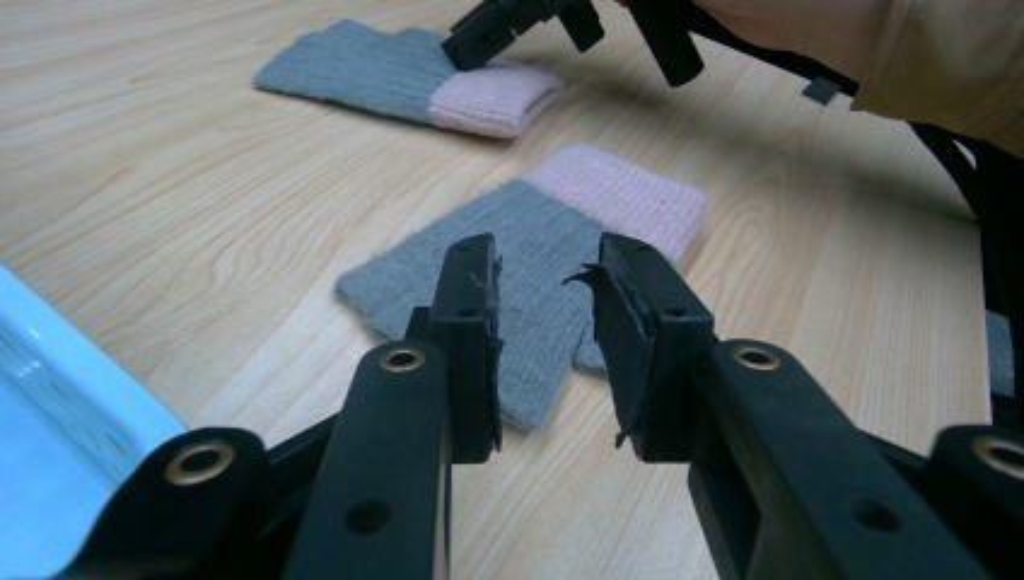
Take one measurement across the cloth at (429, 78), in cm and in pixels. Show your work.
Real span ≈ 15.2 cm
Endpoints: (290, 48), (550, 104)
Span in pixels = √((550 − 290)² + (104 − 48)²) = 266 px
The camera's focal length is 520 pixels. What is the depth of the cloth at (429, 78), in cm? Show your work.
Depth = focal length × real span / span in pixels = 520 × 15.2 / 266 = 29.7 cm
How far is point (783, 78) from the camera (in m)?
0.427
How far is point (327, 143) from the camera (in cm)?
25.7
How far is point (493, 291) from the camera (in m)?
0.091
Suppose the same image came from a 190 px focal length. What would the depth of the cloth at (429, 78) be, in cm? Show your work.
Depth = focal length × real span / span in pixels = 190 × 15.2 / 266 = 10.9 cm
